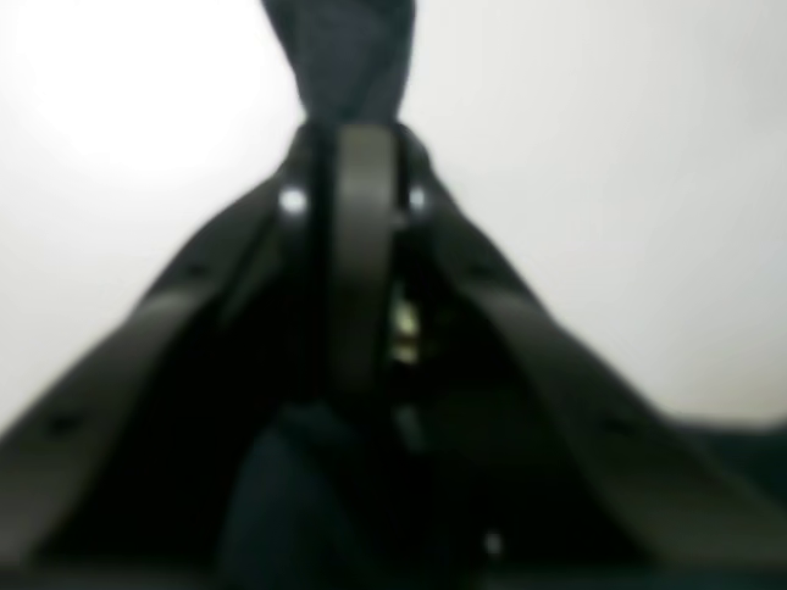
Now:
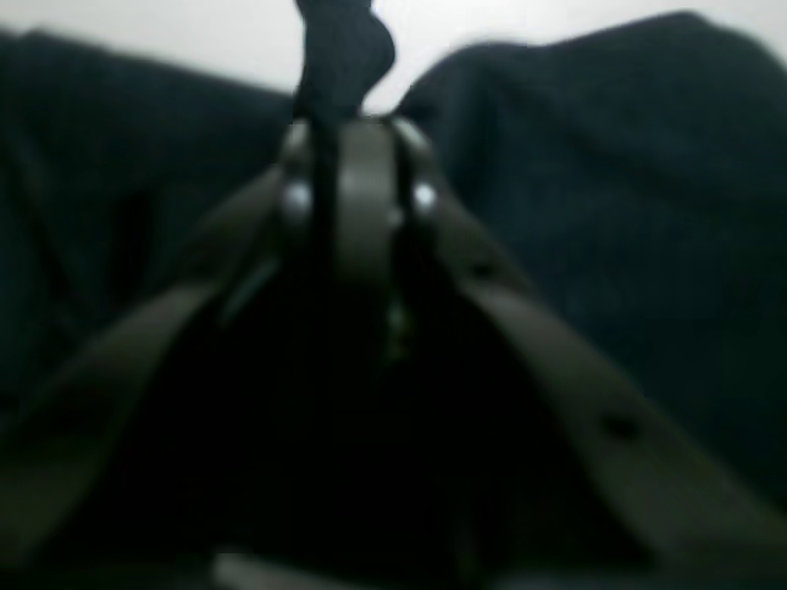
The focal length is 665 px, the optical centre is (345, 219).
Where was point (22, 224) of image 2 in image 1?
out of view
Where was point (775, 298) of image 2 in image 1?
out of view
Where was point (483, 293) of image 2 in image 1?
on the gripper
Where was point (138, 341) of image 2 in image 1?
on the gripper
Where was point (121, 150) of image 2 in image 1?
out of view
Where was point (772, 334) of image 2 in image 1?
out of view
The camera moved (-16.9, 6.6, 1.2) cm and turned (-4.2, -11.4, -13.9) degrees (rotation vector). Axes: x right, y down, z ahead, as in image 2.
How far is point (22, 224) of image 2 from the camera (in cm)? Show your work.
Match in image 1: out of view, so can't triangulate
Depth by eye: about 17.2 cm
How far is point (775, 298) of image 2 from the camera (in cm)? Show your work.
Match in image 1: out of view, so can't triangulate
Depth by eye: about 16.1 cm
